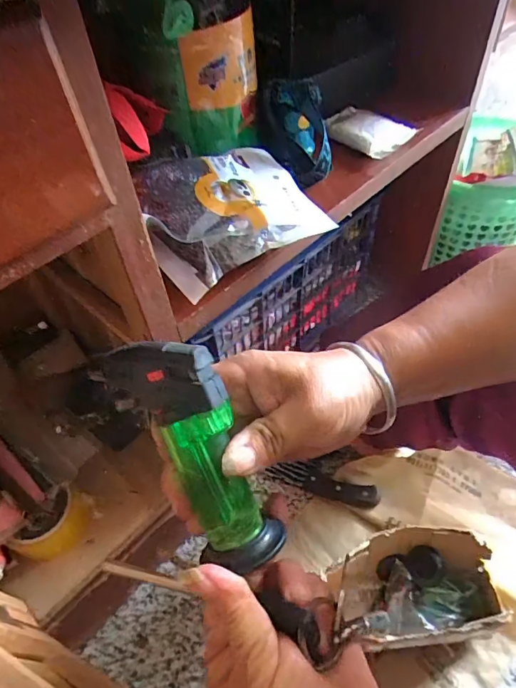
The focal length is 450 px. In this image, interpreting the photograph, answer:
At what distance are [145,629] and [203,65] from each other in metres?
0.684

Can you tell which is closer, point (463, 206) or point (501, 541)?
point (501, 541)

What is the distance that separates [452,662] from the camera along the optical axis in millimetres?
550

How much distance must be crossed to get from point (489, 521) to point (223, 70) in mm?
685

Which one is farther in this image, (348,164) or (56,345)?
(56,345)

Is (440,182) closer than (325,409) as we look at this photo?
No

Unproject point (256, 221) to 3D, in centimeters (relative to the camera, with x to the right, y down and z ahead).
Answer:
(-0.1, -11.2, 40.7)

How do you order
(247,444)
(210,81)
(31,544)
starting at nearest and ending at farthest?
(247,444) → (210,81) → (31,544)

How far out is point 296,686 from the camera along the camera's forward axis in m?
0.188

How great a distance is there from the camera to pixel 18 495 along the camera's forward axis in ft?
1.707

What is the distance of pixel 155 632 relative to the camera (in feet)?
1.966

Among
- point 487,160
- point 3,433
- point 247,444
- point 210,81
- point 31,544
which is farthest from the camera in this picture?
point 487,160

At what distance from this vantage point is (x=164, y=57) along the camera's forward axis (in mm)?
409

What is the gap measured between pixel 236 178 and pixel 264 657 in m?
0.374

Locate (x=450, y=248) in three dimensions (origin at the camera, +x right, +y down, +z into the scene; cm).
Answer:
(39.6, -19.5, 91.3)

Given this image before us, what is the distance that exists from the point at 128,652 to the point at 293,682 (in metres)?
0.508

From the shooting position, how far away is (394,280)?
0.978 m

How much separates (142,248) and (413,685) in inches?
23.25

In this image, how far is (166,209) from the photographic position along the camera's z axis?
402 mm

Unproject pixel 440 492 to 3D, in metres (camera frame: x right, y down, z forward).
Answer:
(0.278, 0.226, 0.678)

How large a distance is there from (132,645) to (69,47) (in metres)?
0.664

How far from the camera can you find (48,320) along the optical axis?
0.735 metres

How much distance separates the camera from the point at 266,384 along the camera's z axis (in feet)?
0.762
